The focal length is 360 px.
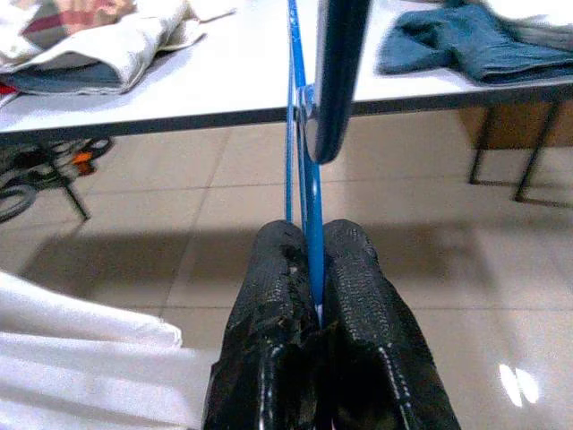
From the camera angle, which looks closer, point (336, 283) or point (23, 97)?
point (336, 283)

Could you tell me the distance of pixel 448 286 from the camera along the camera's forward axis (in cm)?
89.4

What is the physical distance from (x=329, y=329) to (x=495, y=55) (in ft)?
1.039

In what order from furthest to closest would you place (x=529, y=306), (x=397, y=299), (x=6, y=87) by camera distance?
(x=529, y=306) → (x=6, y=87) → (x=397, y=299)

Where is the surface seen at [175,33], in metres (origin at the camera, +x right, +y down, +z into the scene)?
(-0.153, -0.243, 0.490)

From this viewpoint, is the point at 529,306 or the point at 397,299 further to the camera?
the point at 529,306

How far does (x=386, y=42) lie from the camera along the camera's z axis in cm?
35.1

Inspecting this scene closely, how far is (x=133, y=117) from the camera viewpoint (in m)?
0.350

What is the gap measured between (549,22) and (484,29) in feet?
0.152

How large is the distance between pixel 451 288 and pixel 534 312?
0.179 meters

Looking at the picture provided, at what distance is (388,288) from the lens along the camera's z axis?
6.7cm

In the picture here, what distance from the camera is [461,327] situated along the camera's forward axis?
0.823m

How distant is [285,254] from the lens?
0.072m

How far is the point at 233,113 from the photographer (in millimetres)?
330

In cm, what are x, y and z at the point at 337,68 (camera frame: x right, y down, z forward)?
(0.8, -2.4, 6.1)

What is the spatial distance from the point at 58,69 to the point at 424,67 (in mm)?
377

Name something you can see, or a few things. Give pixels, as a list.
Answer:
- thin blue wire hanger [303,134]
- white cloth garment [81,366]

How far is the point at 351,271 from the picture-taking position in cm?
6.8
